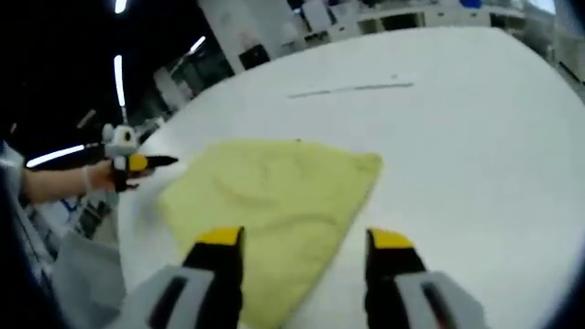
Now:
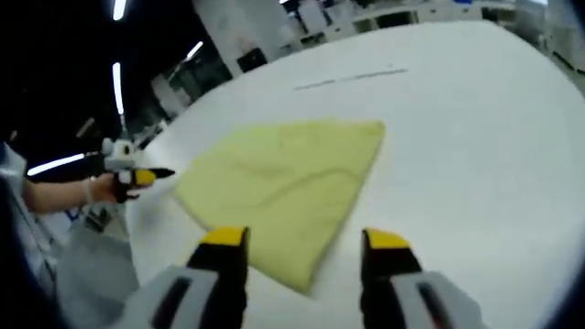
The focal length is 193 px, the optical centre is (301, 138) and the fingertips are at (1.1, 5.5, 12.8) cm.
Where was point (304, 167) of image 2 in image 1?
[290, 200]
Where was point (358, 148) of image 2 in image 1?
[347, 187]
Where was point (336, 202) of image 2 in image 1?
[321, 247]
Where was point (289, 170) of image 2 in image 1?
[274, 201]
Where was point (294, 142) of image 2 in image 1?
[281, 167]
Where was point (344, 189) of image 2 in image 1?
[328, 237]
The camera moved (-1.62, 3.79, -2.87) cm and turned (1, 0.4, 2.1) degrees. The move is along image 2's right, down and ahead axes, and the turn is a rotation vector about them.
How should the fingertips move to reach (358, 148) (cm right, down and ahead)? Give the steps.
Same point in image 1: (347, 187)
Lens distortion: small
With the camera's turn undone = (347, 187) rotated by (-1, -0.4, -2.1) degrees = (348, 189)
Shift in y = 189 - 148 = 41 px
Pixels from centre = 189 - 138 = 51 px
Depth = (focal length * move down - pixels from centre * move ahead) / shift = (193 * 3.79 - 51 * (-2.87)) / 41 = (731.47 - (-146.37)) / 41 = 877.84 / 41 = 21.4 cm
Right of the camera: about 6.5 cm
Down from the camera: about 1.1 cm
From the fingertips = (right, down, depth) - fingertips = (6.5, 1.1, 21.4) - (1.1, 5.5, 12.8) = (5.4, -4.4, 8.6) cm
Between the fingers? no
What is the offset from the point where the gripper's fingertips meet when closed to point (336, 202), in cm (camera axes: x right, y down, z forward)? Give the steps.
Same point in image 1: (321, 247)
Lens distortion: too large to triangulate
Depth: about 17.0 cm
Right of the camera: about 3.2 cm
Down from the camera: about 6.0 cm
From the fingertips = (right, down, depth) - fingertips = (3.2, 6.0, 17.0) - (1.1, 5.5, 12.8) = (2.1, 0.5, 4.2) cm
Between the fingers? no
